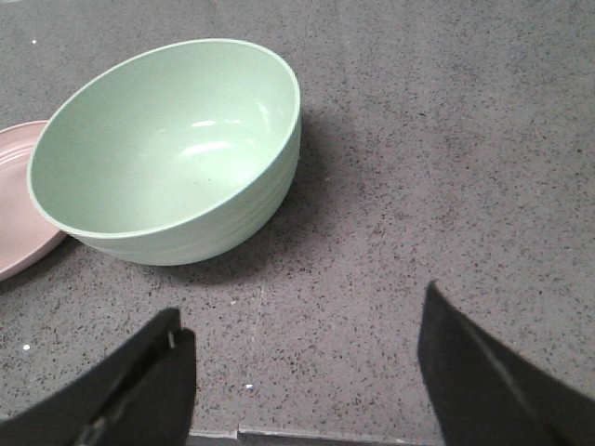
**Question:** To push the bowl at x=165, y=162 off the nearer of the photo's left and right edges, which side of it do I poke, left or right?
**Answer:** Right.

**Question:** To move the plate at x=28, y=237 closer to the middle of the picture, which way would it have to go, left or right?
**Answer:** Right.

